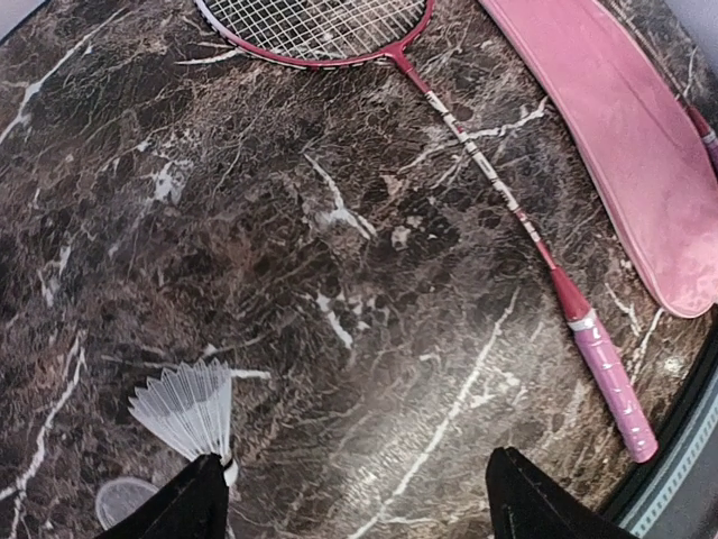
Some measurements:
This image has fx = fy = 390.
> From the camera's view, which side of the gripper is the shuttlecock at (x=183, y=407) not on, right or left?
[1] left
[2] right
2
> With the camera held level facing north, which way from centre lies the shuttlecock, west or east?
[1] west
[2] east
1
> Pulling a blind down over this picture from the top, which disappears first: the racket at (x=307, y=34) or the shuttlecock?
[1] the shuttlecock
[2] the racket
2
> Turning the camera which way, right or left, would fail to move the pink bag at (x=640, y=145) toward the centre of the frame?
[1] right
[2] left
2
